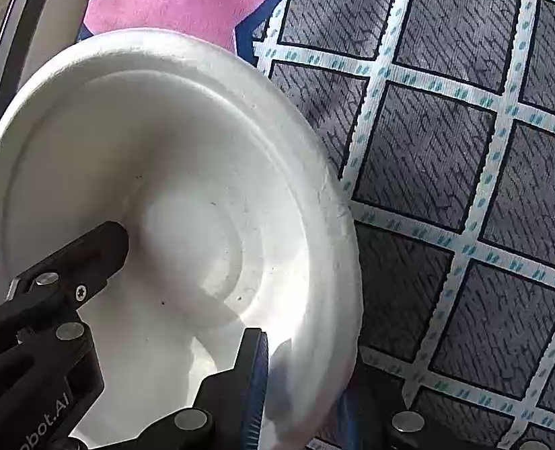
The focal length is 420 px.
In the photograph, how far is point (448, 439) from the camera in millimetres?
67

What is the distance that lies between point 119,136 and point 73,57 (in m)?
0.035

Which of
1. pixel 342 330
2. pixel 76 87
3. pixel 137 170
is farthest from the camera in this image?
pixel 137 170

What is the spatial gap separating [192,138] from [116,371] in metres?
0.091

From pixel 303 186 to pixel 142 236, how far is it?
0.286 ft

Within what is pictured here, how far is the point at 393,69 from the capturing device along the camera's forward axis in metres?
0.120

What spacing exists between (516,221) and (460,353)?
0.147 ft

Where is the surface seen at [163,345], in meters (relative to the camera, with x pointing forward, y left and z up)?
(0.147, 0.043, -0.045)

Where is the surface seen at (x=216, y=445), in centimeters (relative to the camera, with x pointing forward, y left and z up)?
(7.1, 1.2, -4.2)

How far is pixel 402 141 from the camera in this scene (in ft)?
0.398

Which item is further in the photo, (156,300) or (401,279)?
(156,300)

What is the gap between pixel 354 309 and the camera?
3.38 inches

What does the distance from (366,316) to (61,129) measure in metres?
0.116

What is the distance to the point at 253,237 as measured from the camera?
0.133m

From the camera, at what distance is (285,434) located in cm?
9.6

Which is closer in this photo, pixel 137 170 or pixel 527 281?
pixel 527 281

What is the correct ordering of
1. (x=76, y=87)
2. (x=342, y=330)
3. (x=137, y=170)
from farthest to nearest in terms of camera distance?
(x=137, y=170), (x=76, y=87), (x=342, y=330)

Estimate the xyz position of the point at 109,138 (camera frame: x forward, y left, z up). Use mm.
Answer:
(128, 56, 29)

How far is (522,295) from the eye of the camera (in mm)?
109

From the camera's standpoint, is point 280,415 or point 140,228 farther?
point 140,228

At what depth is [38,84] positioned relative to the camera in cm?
10.3

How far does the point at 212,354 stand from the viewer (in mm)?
143

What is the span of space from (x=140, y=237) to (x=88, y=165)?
0.111ft
